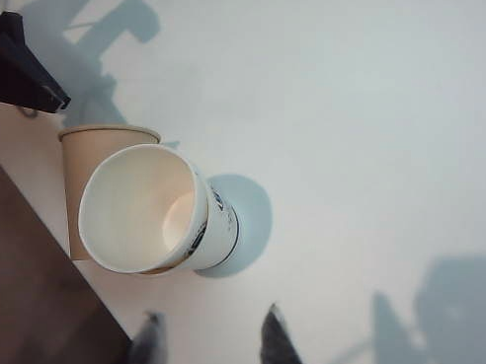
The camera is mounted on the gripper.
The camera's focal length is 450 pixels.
What lateral offset do the fingertips have to make up to be aligned with the white cups at (150, 206)? Answer: left by 0.08 m
